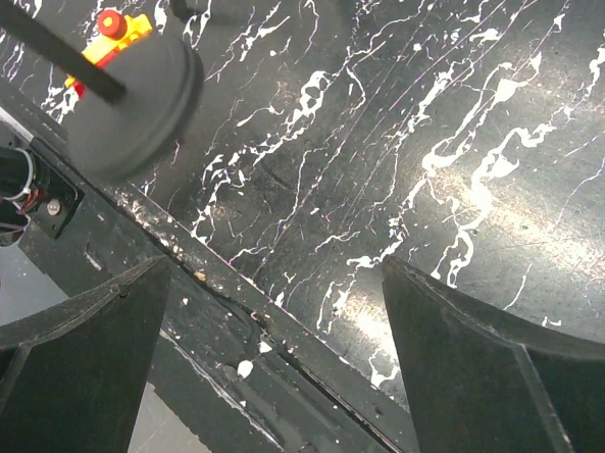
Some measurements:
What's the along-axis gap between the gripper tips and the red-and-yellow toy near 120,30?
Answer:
0.318 m
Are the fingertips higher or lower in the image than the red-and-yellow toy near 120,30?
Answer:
lower
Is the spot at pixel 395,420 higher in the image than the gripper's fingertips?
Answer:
no
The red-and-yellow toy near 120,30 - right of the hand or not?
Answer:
no
